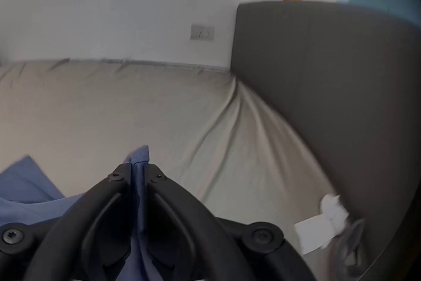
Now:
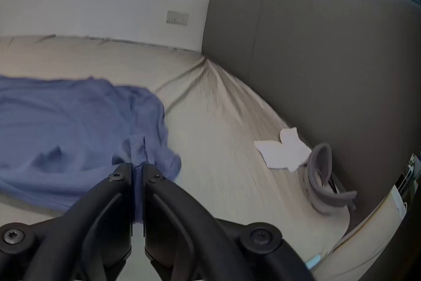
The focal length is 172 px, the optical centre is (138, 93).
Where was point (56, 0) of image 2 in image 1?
[66, 21]
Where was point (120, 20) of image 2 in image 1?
[139, 39]
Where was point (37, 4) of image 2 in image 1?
[47, 26]
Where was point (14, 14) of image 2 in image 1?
[23, 37]
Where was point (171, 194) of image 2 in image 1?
on the gripper
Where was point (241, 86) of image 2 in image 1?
[281, 125]
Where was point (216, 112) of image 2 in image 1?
[257, 183]
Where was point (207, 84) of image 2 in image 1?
[246, 130]
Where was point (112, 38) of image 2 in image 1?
[131, 59]
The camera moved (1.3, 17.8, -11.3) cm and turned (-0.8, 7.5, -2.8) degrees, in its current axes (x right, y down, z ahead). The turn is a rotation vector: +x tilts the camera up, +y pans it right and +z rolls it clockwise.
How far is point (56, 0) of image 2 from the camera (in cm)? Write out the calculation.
In image 1: (66, 21)
Lens distortion: too large to triangulate
Depth by eye ~ 123.6 cm
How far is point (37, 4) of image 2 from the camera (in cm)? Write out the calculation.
In image 1: (47, 26)
Lens distortion: too large to triangulate
Depth by eye ~ 123.7 cm
